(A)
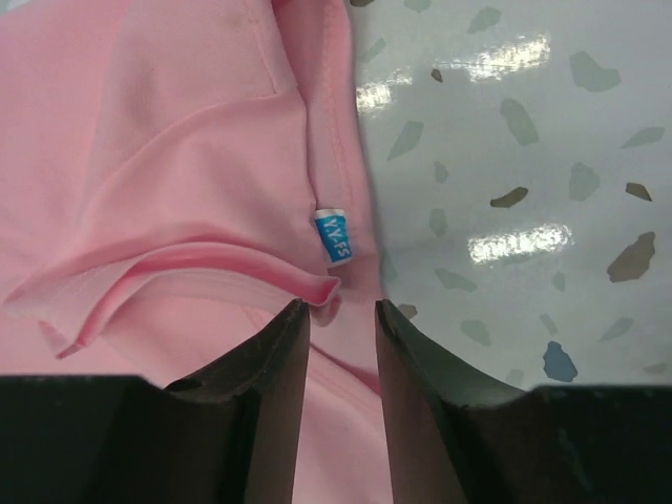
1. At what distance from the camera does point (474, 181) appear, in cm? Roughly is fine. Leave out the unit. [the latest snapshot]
16
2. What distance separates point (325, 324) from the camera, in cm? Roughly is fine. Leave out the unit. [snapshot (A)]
19
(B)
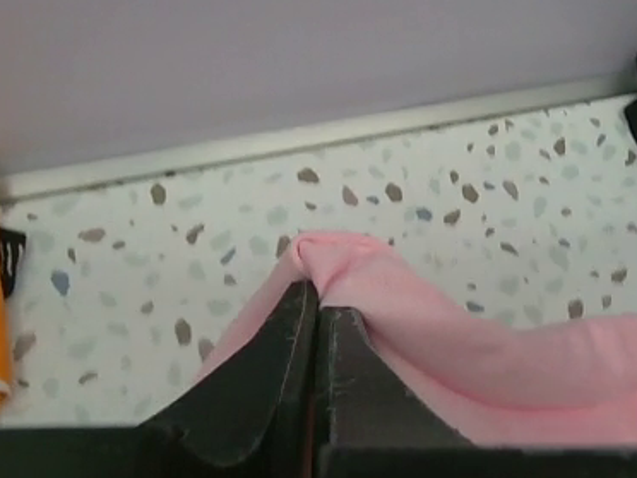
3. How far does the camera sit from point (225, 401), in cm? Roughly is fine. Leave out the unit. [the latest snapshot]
8
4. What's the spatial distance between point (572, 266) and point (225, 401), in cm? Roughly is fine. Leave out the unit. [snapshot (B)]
56
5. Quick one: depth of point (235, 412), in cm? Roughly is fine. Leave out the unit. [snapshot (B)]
8
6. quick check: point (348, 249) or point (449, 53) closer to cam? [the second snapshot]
point (348, 249)
